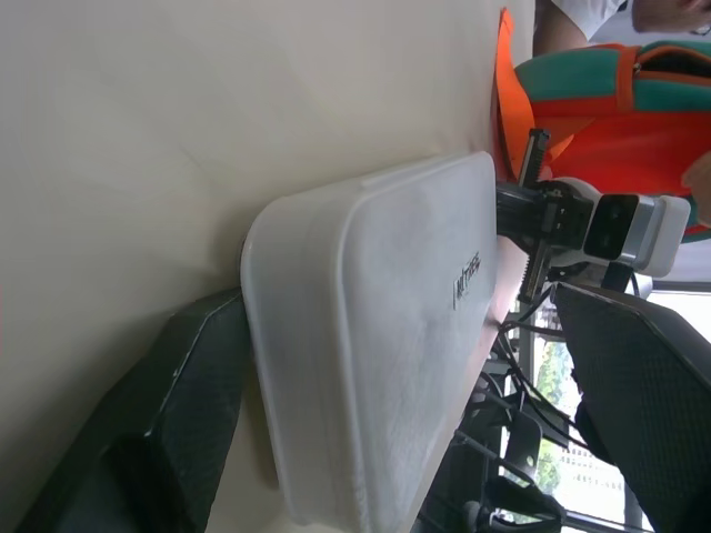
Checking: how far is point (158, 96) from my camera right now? 75 millimeters
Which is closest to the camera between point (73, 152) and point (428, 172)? point (73, 152)
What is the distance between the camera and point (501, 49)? 320 millimeters
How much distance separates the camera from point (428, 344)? 121 millimeters
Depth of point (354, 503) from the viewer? 88 millimeters
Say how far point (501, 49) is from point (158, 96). 312 millimeters
